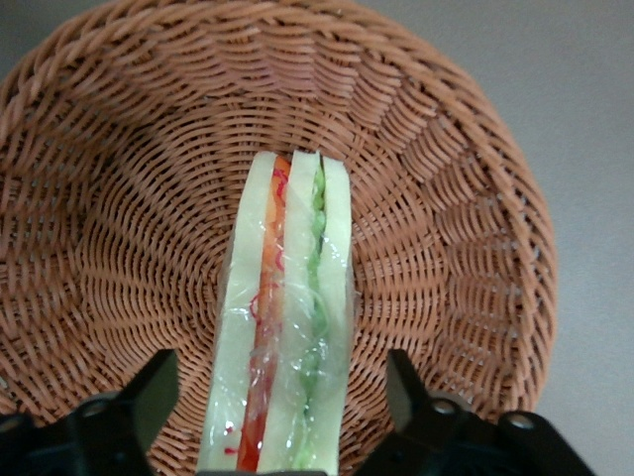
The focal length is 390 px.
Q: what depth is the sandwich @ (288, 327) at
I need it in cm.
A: 14.8
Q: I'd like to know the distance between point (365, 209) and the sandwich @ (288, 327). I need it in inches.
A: 3.6
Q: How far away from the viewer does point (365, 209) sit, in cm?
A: 21.4
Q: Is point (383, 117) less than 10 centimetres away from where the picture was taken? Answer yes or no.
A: no
